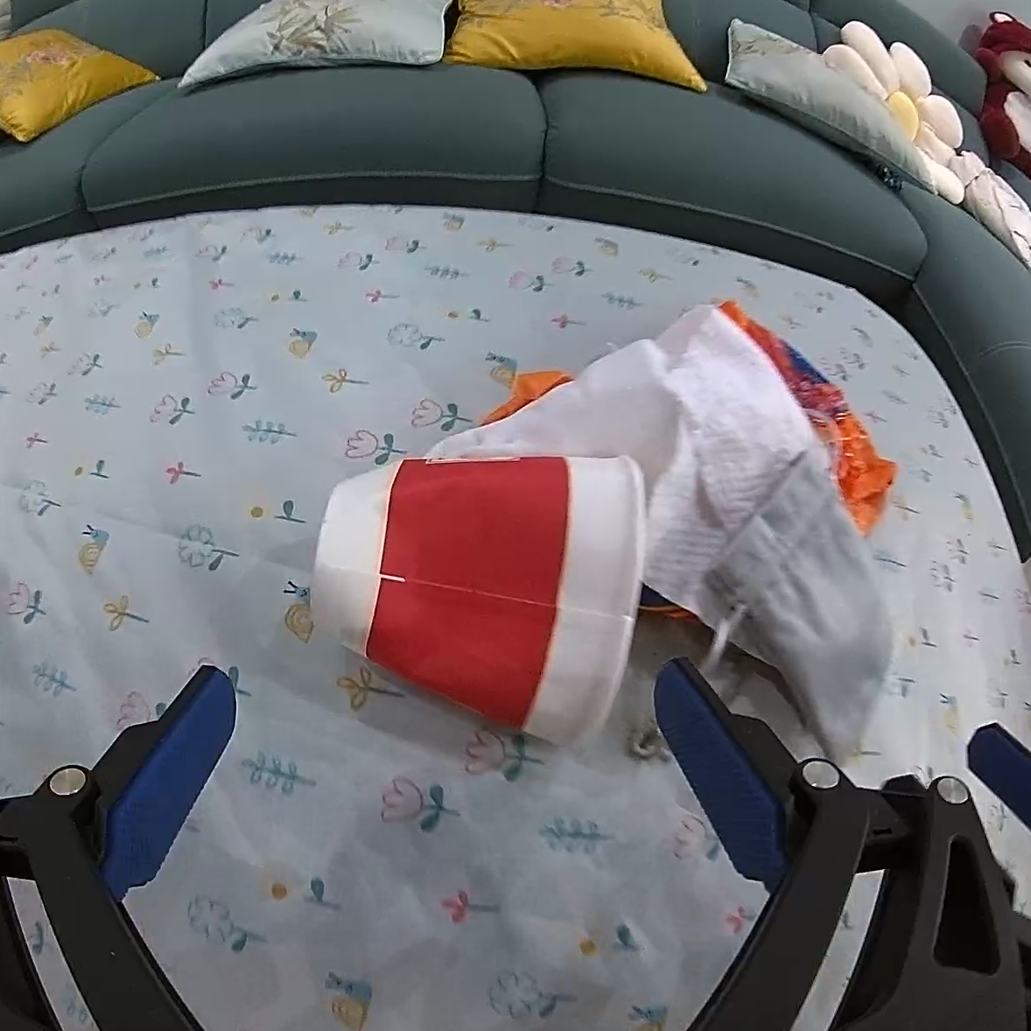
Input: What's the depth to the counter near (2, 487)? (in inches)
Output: 7.9 inches
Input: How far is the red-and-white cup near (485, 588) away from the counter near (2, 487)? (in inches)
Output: 9.4 inches
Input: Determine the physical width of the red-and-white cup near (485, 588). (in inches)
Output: 3.5 inches
